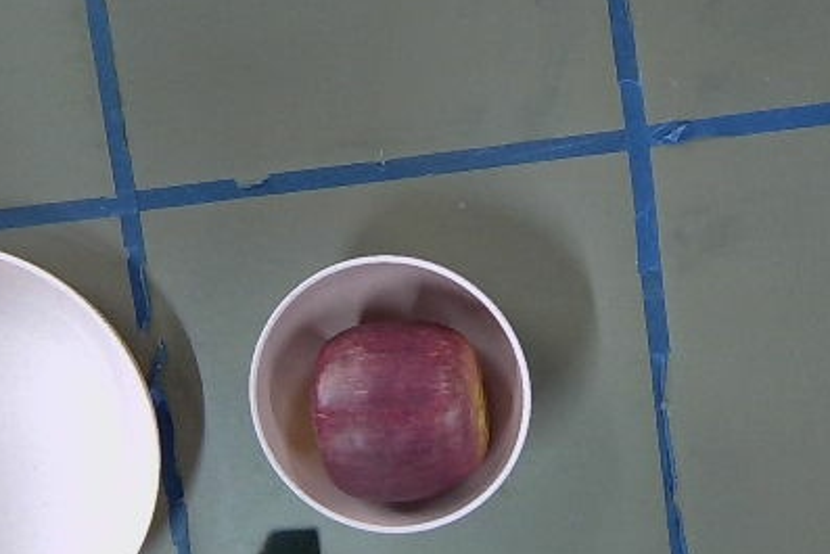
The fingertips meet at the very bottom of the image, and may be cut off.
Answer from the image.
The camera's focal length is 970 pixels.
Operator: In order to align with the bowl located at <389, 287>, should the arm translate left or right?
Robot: left
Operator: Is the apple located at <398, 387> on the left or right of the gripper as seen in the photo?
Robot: left
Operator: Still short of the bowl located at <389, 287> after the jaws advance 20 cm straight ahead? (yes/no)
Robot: yes
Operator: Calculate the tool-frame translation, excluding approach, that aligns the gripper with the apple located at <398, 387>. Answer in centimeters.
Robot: left by 7.3, then down by 4.7
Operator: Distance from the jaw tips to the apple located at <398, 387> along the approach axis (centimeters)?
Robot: 24.0
